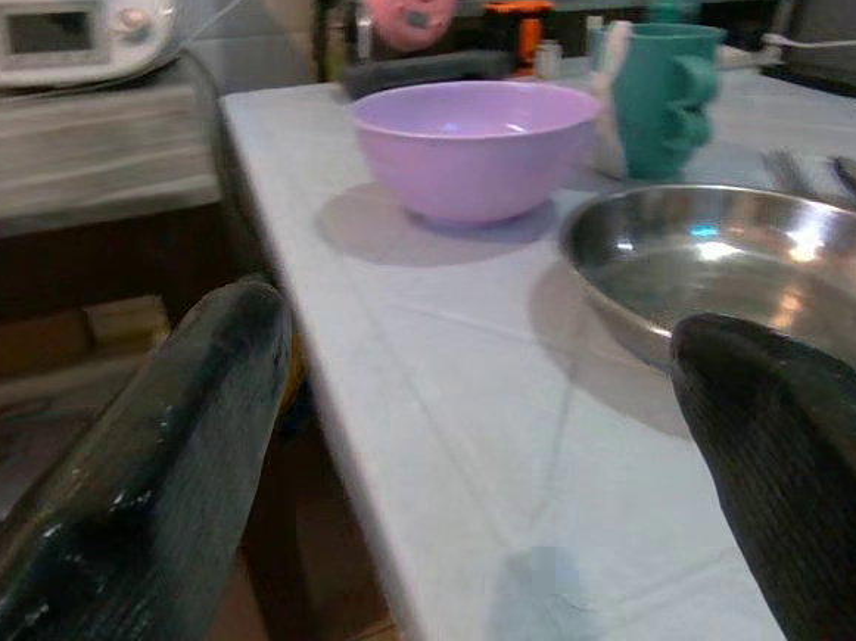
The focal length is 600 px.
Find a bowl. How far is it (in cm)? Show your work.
Location: (464, 151)
Endpoints: (363, 152), (581, 152)
Size in the image = 581 − 363 = 218 px
Real size ≈ 11.8 cm
Distance = focal length × real size / size in the image = 600 × 11.8 / 218 = 32.5 cm
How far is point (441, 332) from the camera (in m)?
0.26
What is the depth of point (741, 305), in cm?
26.0
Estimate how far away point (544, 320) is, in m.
0.26
